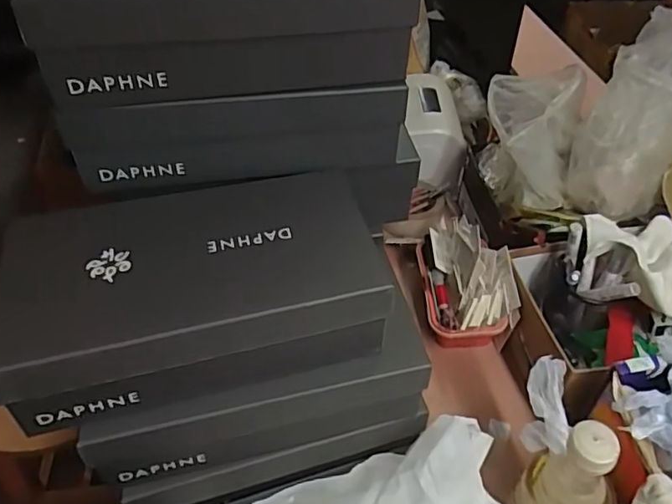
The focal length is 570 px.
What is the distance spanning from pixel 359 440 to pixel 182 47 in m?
0.410

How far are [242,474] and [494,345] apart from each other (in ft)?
1.157

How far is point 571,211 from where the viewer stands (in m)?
0.803

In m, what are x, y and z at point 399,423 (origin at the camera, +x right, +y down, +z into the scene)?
(0.067, 0.174, 0.602)

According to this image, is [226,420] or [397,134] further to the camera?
[397,134]

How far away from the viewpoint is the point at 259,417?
20.15 inches

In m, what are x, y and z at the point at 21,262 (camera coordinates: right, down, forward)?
(-0.246, 0.007, 0.472)

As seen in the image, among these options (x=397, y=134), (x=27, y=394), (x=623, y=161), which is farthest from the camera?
(x=623, y=161)

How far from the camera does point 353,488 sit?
1.893 feet

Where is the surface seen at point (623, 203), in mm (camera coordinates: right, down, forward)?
(395, -67, 758)

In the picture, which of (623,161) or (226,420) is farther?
(623,161)

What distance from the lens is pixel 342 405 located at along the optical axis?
0.532 metres

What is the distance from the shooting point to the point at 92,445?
1.576ft

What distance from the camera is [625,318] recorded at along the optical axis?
0.734 meters

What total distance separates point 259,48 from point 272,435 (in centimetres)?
33.9

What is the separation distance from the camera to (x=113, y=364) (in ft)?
1.437

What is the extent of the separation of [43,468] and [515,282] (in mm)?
853

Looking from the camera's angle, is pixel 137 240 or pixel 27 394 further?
pixel 137 240

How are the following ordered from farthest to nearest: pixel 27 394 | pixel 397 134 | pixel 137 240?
pixel 397 134 → pixel 137 240 → pixel 27 394

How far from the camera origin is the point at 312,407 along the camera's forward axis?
52.1 cm

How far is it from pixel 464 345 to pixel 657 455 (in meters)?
0.263

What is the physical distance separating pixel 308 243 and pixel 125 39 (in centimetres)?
21.5

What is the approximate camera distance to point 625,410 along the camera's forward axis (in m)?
0.535
